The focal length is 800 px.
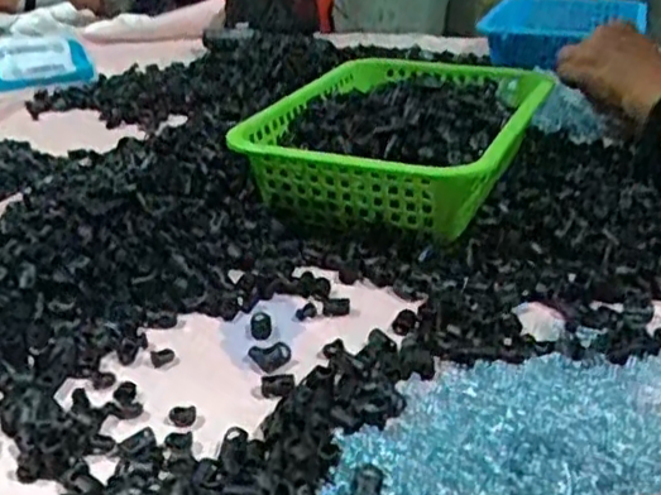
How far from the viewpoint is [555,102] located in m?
0.821

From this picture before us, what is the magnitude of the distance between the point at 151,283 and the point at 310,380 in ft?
0.504

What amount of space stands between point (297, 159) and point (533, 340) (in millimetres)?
223

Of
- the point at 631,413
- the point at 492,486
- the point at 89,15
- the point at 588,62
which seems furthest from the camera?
the point at 89,15

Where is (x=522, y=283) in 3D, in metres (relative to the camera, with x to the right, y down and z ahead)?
(0.134, 0.025, 0.555)

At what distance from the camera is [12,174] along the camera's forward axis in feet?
2.500

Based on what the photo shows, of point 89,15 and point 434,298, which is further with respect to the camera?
point 89,15

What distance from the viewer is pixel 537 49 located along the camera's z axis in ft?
3.411

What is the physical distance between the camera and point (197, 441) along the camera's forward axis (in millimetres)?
432

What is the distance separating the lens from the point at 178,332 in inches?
20.75

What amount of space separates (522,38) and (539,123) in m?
0.217

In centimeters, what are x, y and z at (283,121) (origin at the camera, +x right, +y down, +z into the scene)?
(-4.0, -10.7, 68.0)

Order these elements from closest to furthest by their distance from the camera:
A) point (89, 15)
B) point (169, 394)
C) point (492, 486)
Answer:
point (492, 486), point (169, 394), point (89, 15)

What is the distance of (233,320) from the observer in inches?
21.25

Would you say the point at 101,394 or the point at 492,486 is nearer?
the point at 492,486

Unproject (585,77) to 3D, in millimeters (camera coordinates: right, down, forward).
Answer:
(242, -161, 749)

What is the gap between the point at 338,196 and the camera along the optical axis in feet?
2.027

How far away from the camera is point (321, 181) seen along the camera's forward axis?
612 mm

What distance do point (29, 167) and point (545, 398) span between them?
22.18 inches

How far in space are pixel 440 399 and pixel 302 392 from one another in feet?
0.253

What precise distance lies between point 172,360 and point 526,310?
0.233 metres

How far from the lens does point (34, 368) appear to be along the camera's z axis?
19.22 inches

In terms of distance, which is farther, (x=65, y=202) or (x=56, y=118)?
(x=56, y=118)
